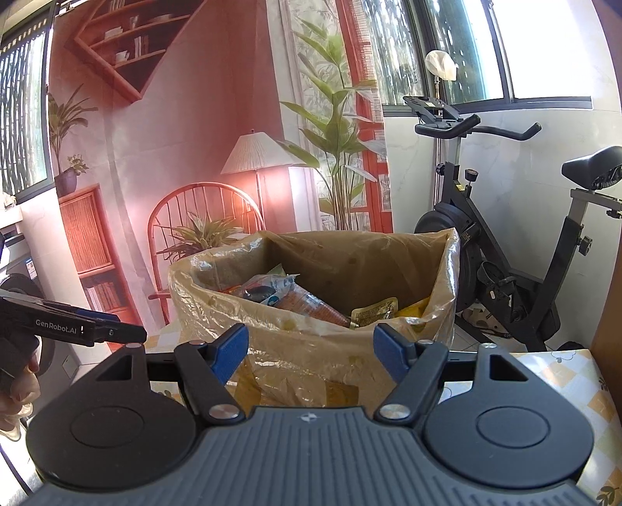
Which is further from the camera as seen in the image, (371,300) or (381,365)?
(371,300)

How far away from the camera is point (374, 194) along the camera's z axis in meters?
1.048

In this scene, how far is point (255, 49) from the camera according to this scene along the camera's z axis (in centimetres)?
77.3

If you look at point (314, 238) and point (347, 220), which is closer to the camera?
point (314, 238)

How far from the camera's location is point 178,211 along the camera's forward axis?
0.870 metres

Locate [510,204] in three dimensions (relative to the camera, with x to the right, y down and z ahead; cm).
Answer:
(88.7, -23.1, 104.3)

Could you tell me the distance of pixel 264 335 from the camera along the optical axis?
0.699ft

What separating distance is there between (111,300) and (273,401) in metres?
0.920

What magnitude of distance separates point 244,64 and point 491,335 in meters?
1.443

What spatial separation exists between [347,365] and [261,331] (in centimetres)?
6.9

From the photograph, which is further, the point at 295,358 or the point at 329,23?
the point at 329,23

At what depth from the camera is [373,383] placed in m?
0.182

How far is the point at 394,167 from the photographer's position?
1362 millimetres

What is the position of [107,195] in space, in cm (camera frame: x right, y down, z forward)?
(-66.7, -20.1, 77.9)

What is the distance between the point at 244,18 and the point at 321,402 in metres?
1.081

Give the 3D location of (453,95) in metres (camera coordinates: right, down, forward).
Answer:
(0.820, -0.910, 1.311)

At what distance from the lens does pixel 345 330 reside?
0.180 metres

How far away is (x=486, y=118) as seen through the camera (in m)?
1.020

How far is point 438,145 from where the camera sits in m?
1.359

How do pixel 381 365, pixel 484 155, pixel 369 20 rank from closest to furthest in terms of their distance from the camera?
pixel 381 365, pixel 484 155, pixel 369 20

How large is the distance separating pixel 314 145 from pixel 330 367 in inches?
34.06

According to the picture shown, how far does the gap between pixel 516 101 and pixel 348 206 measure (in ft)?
3.132

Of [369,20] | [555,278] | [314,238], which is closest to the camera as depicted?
[314,238]
